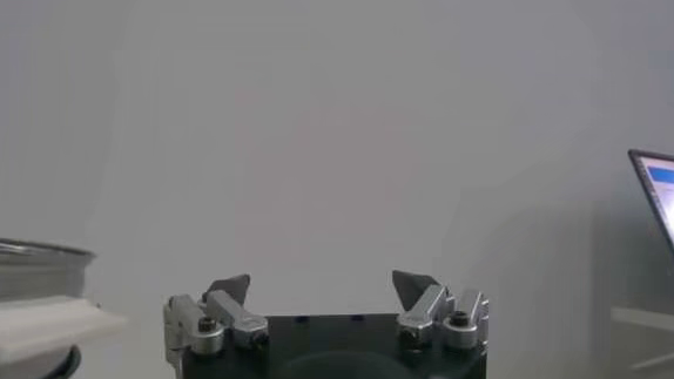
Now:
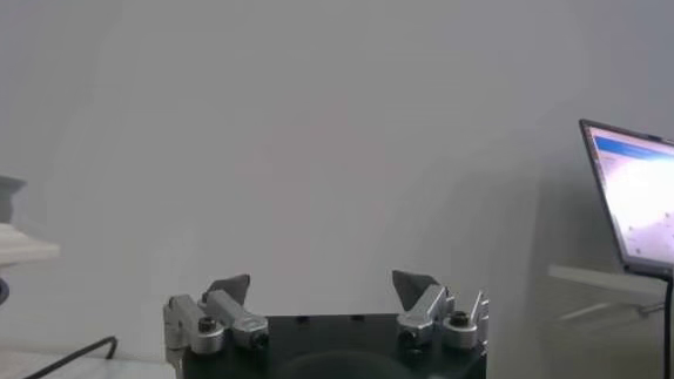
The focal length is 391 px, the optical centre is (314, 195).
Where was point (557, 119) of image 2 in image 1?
[603, 151]
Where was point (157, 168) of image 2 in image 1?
[205, 223]
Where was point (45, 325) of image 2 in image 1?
[103, 378]
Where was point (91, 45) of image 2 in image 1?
[145, 114]
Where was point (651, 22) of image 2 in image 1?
out of view
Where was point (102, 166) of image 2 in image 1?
[155, 224]
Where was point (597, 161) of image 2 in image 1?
[653, 193]
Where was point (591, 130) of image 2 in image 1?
[643, 161]
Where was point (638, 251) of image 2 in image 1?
out of view
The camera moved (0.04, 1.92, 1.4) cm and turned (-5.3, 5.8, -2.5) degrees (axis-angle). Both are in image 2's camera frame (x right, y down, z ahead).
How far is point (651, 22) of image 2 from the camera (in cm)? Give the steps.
Match in image 1: out of view, so can't triangulate
Estimated depth: about 84.3 cm
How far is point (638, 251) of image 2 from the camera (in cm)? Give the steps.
Match in image 1: out of view, so can't triangulate
Estimated depth: about 59.2 cm
